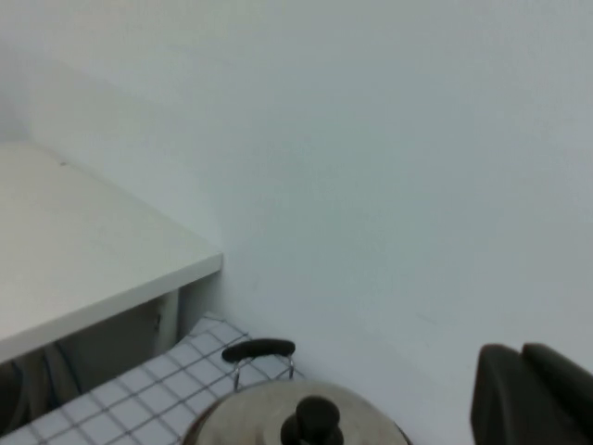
straight-line distance the white shelf at x=84, y=251 to the spot at x=266, y=93 (inches)	13.8
